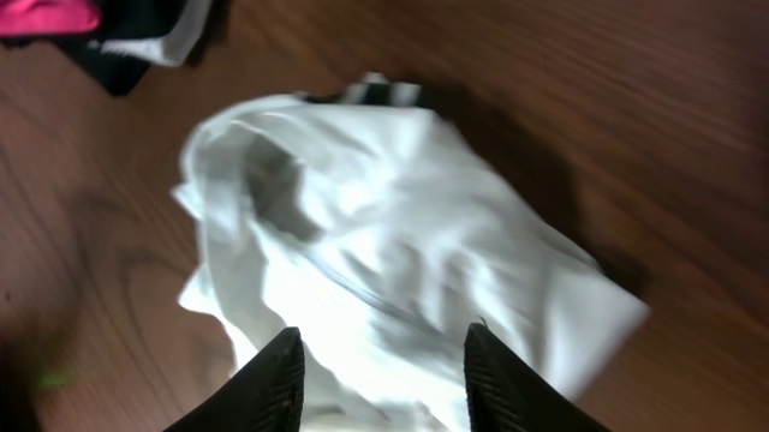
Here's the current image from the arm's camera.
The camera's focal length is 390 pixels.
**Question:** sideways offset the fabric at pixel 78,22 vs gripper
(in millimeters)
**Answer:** 222 left

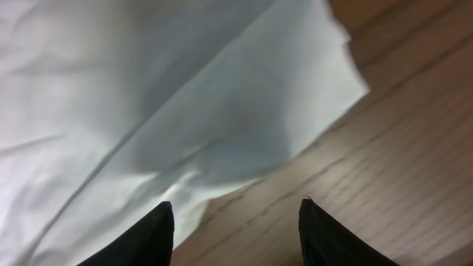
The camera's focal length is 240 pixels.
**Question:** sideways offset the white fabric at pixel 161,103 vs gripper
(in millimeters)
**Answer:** 34 left

